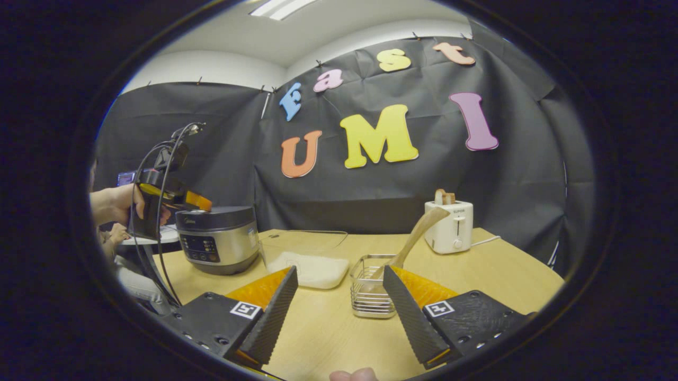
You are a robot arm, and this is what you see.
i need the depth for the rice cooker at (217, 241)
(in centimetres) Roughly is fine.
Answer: approximately 36 cm
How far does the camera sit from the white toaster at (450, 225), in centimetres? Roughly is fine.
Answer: approximately 42 cm
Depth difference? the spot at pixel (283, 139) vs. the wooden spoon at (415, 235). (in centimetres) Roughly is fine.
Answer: approximately 86 cm
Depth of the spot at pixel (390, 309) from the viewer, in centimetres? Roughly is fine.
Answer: approximately 22 cm
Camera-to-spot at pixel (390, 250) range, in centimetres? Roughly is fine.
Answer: approximately 56 cm
